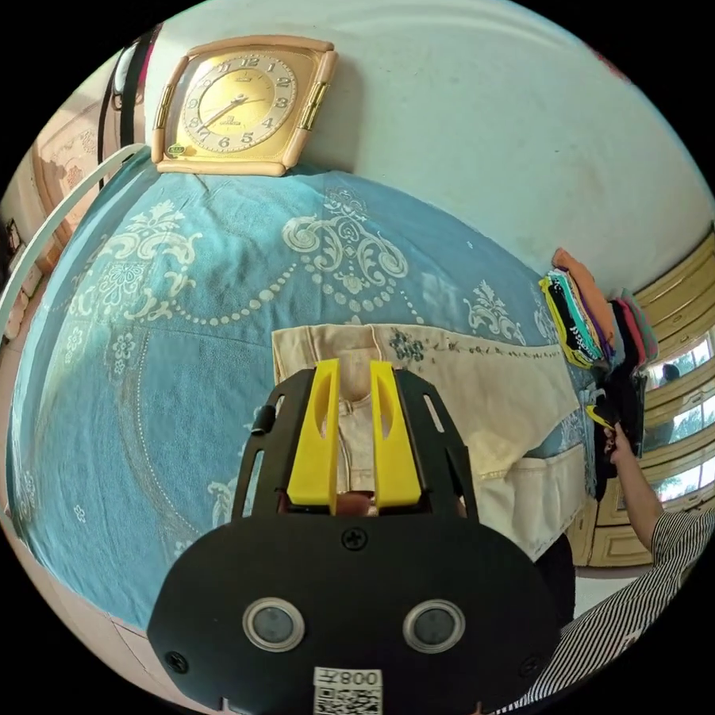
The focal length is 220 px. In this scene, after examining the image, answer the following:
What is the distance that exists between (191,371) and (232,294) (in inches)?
5.63

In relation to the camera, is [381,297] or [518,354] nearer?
[381,297]

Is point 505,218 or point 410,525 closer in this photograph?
point 410,525

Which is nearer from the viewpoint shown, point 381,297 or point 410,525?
point 410,525

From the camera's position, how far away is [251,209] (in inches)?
16.15

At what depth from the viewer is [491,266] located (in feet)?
2.30

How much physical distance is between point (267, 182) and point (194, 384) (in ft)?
1.76

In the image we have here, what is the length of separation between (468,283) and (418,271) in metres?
0.19

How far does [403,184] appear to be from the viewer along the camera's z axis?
65.3 centimetres

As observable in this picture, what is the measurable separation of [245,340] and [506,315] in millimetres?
726

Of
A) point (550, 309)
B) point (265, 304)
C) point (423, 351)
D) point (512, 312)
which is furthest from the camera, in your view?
point (550, 309)

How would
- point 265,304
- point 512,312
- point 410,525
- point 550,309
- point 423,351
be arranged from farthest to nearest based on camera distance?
point 550,309, point 512,312, point 423,351, point 265,304, point 410,525

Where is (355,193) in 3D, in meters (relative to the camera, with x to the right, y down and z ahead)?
(-0.006, -0.479, 0.557)

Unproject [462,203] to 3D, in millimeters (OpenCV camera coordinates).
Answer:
(402, -600, 698)

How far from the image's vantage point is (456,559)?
0.04 m

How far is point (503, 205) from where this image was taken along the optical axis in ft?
2.20

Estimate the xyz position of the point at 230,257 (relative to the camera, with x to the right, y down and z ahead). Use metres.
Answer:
(-0.232, -0.187, 0.353)

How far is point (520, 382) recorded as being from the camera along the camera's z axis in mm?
506

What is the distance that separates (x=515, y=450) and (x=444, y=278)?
0.45 metres

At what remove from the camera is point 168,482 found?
0.662ft

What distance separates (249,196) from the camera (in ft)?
1.39

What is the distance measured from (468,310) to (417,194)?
0.50m

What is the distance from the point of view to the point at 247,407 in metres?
0.28
